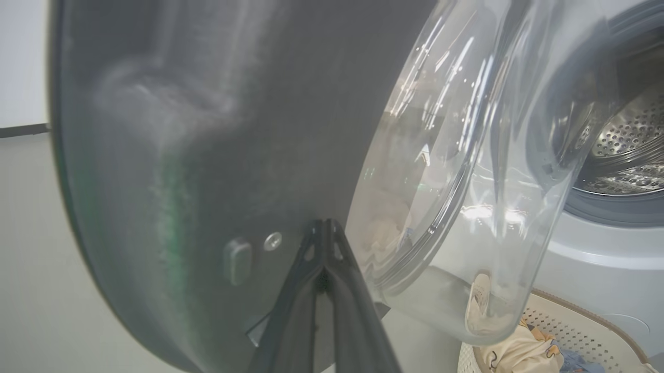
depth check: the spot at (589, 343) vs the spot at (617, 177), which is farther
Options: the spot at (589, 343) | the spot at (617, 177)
the spot at (589, 343)
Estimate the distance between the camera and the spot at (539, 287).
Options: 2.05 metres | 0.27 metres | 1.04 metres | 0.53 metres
0.53 metres
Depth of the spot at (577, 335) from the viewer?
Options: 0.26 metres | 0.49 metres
0.49 metres
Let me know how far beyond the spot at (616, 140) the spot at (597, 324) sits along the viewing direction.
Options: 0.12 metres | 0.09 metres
0.09 metres
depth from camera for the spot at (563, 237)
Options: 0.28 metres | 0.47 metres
0.47 metres
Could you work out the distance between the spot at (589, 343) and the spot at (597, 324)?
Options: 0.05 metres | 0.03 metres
0.05 metres
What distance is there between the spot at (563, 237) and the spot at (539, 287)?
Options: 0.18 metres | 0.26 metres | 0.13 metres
0.13 metres
